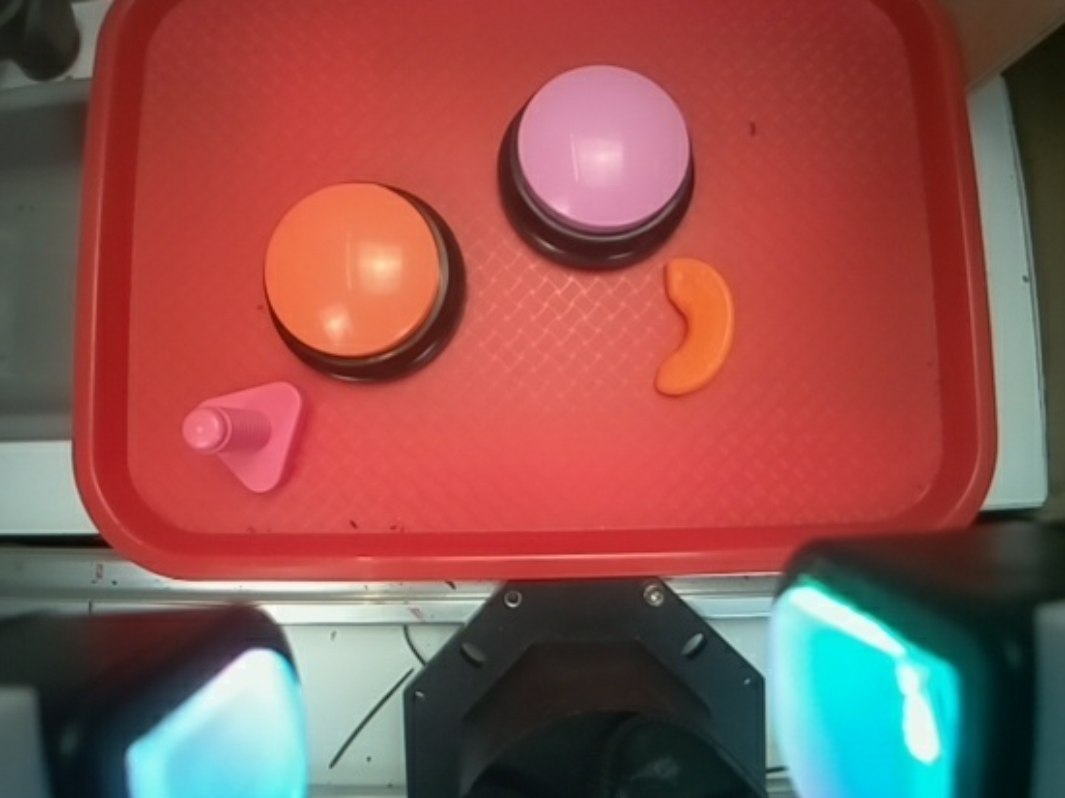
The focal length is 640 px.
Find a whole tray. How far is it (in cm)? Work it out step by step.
Location: (530, 520)
Opposite edges: (82, 260), (982, 260)
Size in the image = 982 − 82 = 900 px
Real size ≈ 41.6 cm
Distance = focal length × real size ÷ size in the image = 640 × 41.6 ÷ 900 = 29.6 cm
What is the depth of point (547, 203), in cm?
26.1
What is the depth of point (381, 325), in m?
0.255
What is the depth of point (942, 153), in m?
0.297
